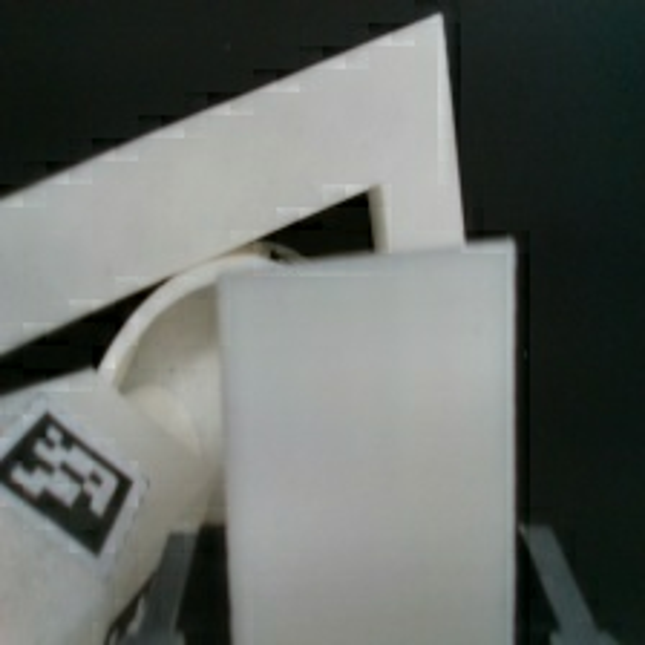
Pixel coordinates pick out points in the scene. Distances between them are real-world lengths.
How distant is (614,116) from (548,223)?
1.18 inches

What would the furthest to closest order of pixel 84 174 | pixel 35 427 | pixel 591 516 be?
pixel 591 516, pixel 84 174, pixel 35 427

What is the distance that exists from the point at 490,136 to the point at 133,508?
0.415 feet

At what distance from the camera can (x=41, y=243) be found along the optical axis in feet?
0.39

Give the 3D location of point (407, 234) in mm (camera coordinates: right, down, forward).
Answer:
(22, -13, 126)

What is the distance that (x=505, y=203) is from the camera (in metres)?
0.16

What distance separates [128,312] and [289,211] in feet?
0.21

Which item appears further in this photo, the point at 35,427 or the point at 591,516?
the point at 591,516

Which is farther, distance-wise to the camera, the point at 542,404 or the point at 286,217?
the point at 542,404

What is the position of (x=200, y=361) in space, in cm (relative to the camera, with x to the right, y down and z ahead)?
(-4.1, 0.8, 14.7)

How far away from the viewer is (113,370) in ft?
0.41

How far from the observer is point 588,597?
173 mm

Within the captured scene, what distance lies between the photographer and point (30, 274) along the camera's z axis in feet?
0.40

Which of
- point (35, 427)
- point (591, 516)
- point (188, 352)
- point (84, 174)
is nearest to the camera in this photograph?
point (35, 427)

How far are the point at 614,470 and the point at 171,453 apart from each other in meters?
0.16

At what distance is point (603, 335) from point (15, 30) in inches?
8.10

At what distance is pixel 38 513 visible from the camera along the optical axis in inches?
3.46

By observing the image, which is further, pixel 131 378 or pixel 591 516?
pixel 591 516

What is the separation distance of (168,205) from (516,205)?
11.4 centimetres

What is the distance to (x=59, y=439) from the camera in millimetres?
101

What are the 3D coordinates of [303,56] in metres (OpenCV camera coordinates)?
(-0.008, -0.048, 0.149)

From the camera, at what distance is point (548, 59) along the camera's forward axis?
153mm

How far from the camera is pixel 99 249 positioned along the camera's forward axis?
0.398 feet
